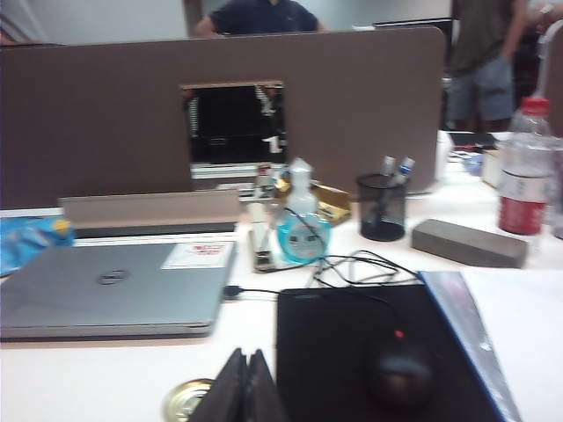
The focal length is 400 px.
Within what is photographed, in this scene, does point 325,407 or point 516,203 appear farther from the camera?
point 516,203

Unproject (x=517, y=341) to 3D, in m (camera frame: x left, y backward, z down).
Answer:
(-0.238, -0.414, 0.136)

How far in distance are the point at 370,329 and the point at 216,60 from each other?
1.835 ft

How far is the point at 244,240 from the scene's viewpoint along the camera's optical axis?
714 mm

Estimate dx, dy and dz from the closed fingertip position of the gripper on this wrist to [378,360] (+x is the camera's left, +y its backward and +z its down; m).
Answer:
(-0.095, -0.279, 0.103)

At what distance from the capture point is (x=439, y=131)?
800 mm

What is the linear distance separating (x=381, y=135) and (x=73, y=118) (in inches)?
24.22

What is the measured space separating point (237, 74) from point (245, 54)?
0.124 feet

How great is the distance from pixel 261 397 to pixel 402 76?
0.77 meters

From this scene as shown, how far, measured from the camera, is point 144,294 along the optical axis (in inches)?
20.37

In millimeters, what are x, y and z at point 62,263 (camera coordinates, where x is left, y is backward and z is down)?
(343, -615, 82)

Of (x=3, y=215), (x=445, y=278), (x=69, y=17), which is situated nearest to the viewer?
(x=445, y=278)

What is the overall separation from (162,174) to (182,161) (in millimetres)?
54

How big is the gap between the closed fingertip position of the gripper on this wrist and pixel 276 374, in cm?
33.2

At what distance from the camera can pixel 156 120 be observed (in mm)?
798

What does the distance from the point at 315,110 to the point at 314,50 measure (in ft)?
0.35

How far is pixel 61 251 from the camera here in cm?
65.3

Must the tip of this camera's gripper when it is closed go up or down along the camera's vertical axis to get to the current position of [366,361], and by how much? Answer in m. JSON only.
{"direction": "down", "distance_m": 0.108}

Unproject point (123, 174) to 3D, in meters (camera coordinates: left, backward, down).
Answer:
(0.342, -0.842, -0.074)

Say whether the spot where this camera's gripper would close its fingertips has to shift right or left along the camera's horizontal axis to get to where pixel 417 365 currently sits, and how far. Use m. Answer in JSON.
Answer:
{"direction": "right", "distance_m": 0.128}

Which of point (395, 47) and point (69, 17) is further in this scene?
point (69, 17)

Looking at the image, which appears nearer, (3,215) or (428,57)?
(428,57)

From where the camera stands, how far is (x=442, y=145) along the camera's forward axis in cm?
92.0

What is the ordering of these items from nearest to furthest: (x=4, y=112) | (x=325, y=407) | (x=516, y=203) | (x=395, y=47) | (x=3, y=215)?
(x=325, y=407) → (x=516, y=203) → (x=395, y=47) → (x=4, y=112) → (x=3, y=215)

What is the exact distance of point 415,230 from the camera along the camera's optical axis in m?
0.64

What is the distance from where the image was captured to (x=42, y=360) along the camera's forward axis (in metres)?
0.44

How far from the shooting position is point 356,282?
560mm
